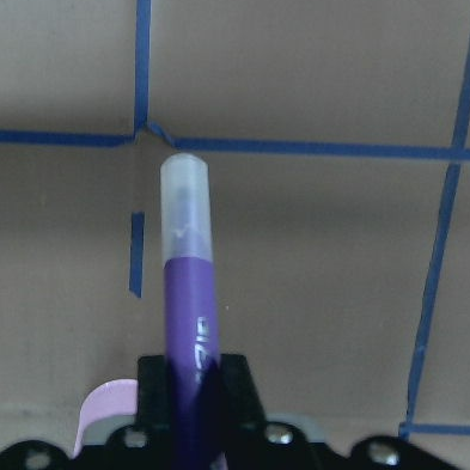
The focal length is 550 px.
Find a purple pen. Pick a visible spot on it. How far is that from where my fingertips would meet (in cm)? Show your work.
Where the fingertips would meet: at (197, 384), depth: about 16.0 cm
Purple pen: at (188, 245), depth: about 16.8 cm
Forward = object depth - fingertip depth = 16.8 - 16.0 = 0.8 cm
Right of the fingertips: about -0.2 cm
Down from the fingertips: about -3.9 cm
Straight-line distance = sqrt(forward^2 + right^2 + down^2) = sqrt(0.8^2 + (-0.2)^2 + (-3.9)^2) = 4.0 cm
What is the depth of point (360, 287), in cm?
44.5
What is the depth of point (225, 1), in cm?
38.9
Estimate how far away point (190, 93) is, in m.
0.406
